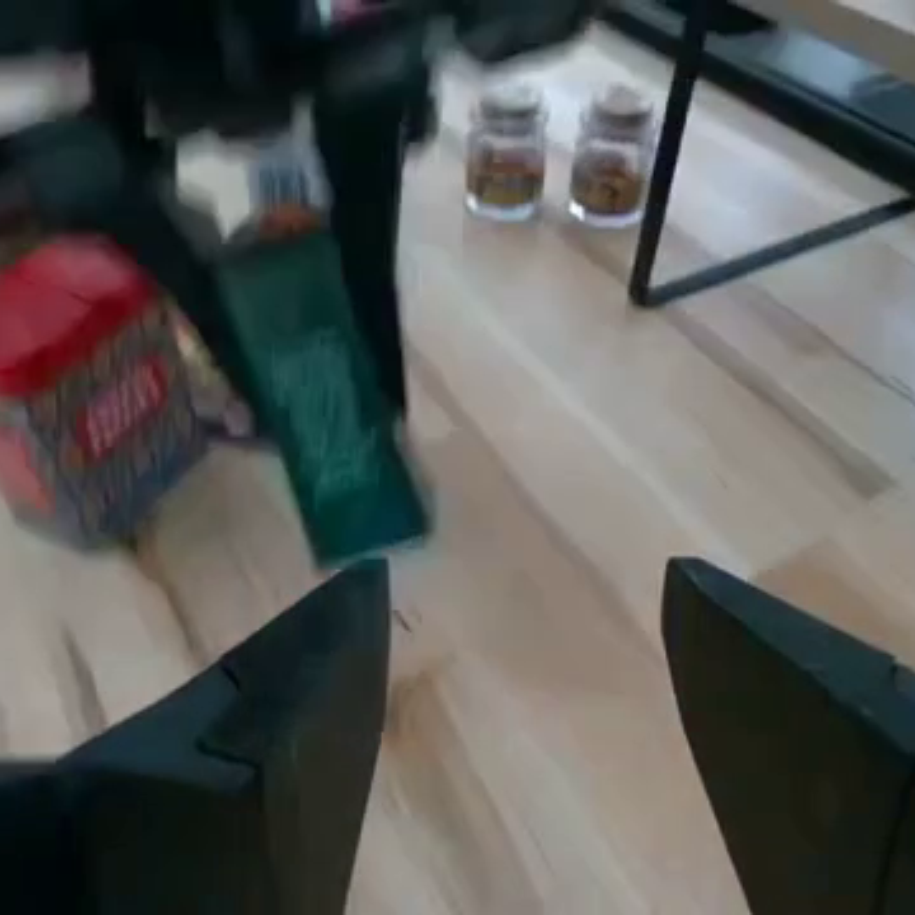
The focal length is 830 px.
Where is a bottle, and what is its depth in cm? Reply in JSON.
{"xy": [509, 115], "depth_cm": 40.1}
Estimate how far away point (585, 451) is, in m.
0.322
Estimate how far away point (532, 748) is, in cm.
24.0
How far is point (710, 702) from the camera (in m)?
0.097
